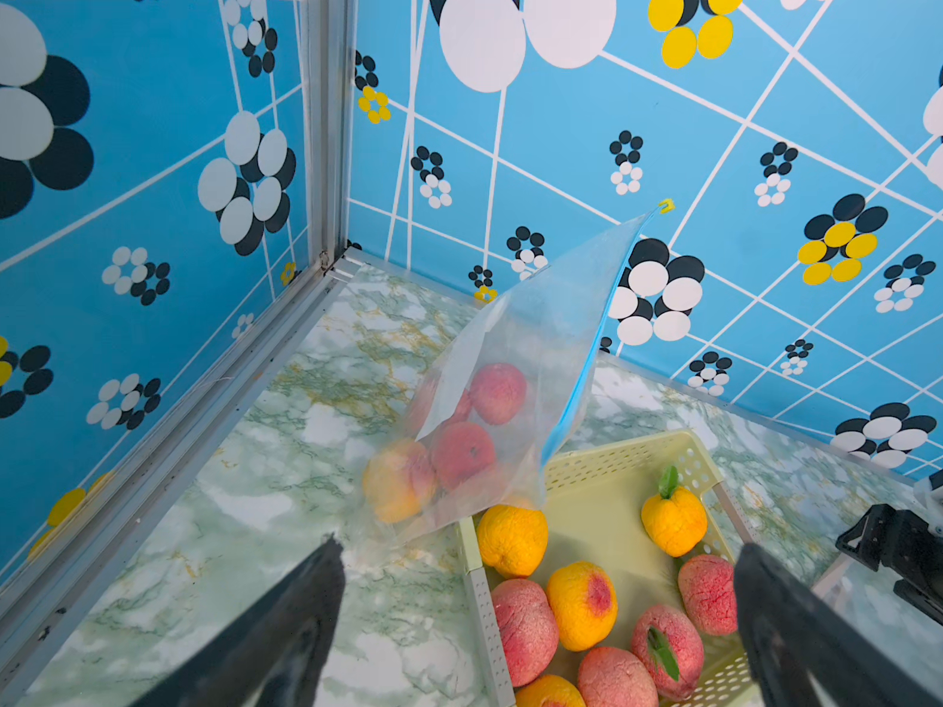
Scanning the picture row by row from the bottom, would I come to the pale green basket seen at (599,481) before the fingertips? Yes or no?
No.
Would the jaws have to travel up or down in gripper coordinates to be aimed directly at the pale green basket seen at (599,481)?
It's down in the gripper's frame.
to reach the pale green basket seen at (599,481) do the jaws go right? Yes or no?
Yes
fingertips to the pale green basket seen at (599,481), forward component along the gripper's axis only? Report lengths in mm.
About 296 mm along the axis.
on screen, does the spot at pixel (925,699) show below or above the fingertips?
In the photo, the spot at pixel (925,699) is below the fingertips.
